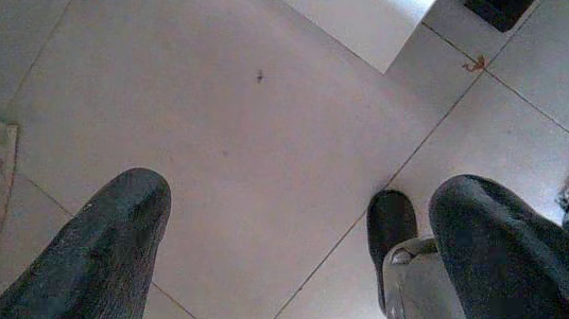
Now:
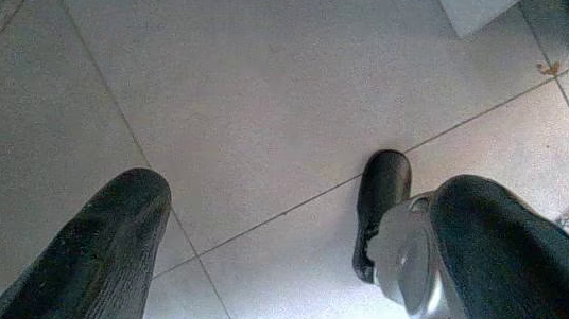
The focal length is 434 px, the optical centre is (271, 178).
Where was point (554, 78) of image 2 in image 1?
[484, 71]
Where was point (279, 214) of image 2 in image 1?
[296, 291]
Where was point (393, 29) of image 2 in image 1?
[321, 90]
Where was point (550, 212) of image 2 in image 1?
[545, 190]
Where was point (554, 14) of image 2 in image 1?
[457, 16]
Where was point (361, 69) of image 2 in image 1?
[310, 136]
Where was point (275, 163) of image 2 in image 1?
[273, 248]
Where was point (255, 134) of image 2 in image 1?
[244, 230]
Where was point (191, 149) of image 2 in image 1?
[196, 266]
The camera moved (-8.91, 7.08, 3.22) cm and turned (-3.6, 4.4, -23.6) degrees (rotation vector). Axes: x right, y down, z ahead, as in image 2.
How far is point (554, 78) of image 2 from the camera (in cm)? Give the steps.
Same point in image 1: (484, 71)
Lens distortion: small
Corrected for the turn = (484, 71) rotated by (3.6, -4.4, 23.6) degrees = (476, 133)
Disparity in x = 476 - 554 = -78 px
Pixels from centre = 476 - 271 = 205 px
Depth = (focal length * move right - pixels from centre * move ahead) / disparity = (434 * (-8.91) - 205 * 3.22) / (-78) = (-3866.94 - 660.1) / (-78) = -4527.04 / (-78) = 58.0 cm
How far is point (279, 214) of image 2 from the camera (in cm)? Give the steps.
Same point in image 1: (296, 291)
Lens distortion: small
Corrected for the turn = (296, 291) rotated by (3.6, -4.4, 23.6) degrees = (222, 257)
Disparity in x = 222 - 279 = -57 px
Pixels from centre = 222 - 271 = -49 px
Depth = (focal length * move right - pixels from centre * move ahead) / disparity = (434 * (-8.91) - (-49) * 3.22) / (-57) = (-3866.94 - (-157.78)) / (-57) = -3709.16 / (-57) = 65.1 cm
